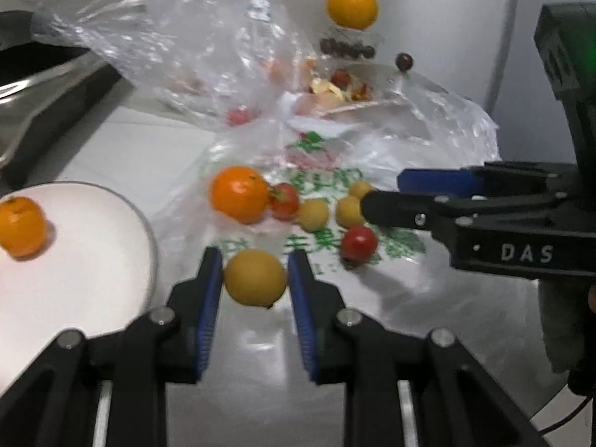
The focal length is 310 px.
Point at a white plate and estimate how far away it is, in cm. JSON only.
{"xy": [92, 217], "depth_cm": 20.6}
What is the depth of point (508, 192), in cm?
14.0
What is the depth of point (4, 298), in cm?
14.7
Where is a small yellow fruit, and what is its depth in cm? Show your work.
Location: (255, 277)
Endpoints: (253, 307), (258, 249)
Span in pixels = √((258 - 253)² + (307 - 249)²) = 58 px
Actual span ≈ 2.3 cm
Distance from the camera = focal length × actual span / span in pixels = 310 × 2.3 / 58 = 12.3 cm
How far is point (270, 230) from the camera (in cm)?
23.4
